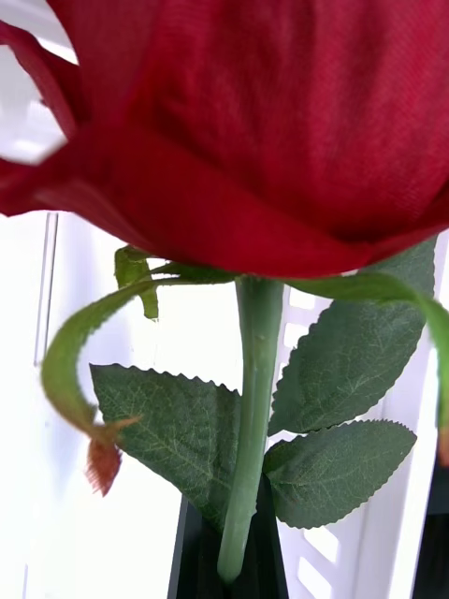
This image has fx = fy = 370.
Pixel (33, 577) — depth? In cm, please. 18.8 centimetres
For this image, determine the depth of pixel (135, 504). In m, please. 0.208 metres
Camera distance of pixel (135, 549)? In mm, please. 211 millimetres
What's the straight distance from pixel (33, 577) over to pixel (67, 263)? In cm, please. 16.3 centimetres
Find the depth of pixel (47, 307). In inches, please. 6.9 inches
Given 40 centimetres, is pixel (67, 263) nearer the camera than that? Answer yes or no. Yes
